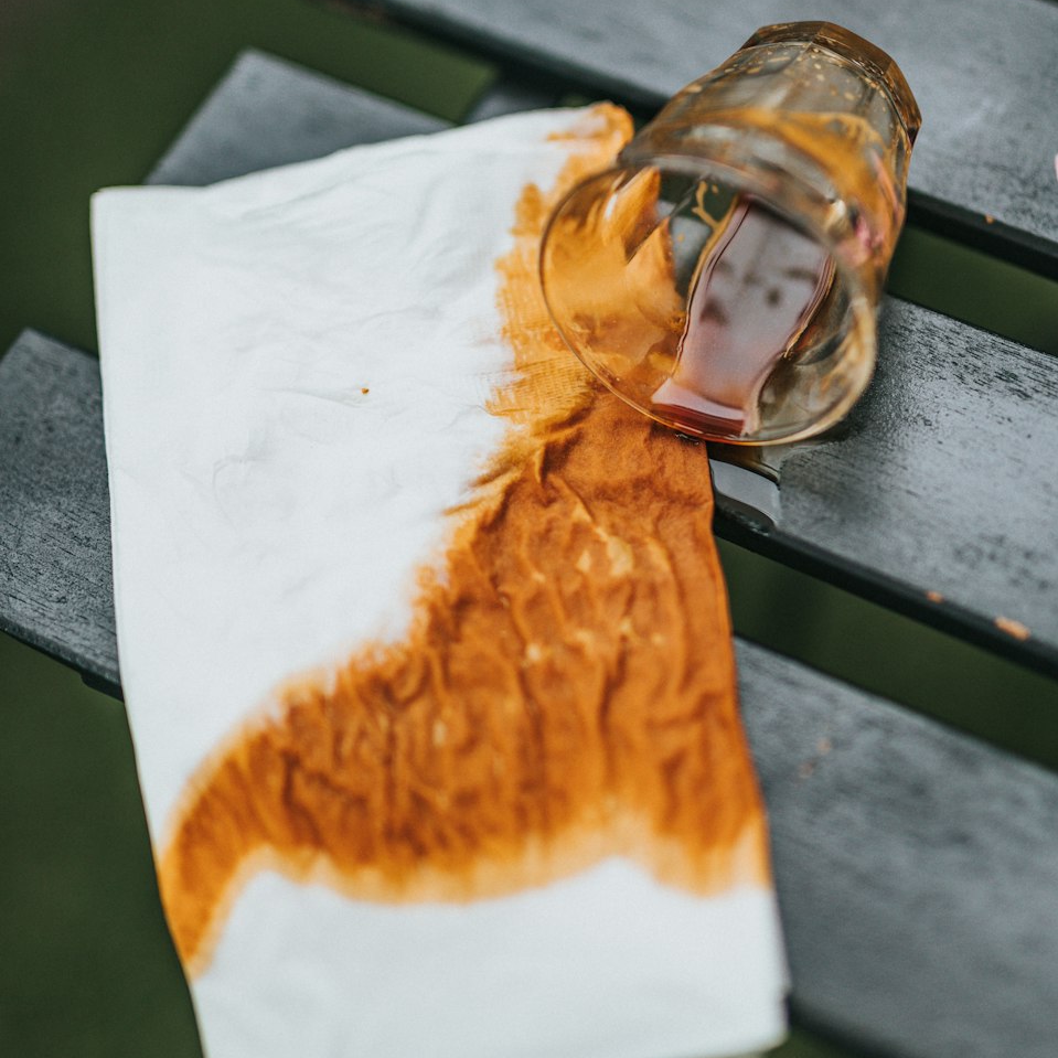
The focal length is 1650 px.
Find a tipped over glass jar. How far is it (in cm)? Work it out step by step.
Pixel: (741, 239)
Opposite edges: (642, 410), (859, 39)
Size in pixels = sqrt((859 - 642)**2 + (410 - 39)**2) = 430 px
True size ~ 8.3 cm
Depth = focal length * true size / size in pixels = 1650 * 8.3 / 430 = 31.8 cm
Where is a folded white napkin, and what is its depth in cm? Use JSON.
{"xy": [415, 644], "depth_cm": 30.3}
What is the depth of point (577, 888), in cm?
28.6
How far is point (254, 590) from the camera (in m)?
0.309
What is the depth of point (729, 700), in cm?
29.8
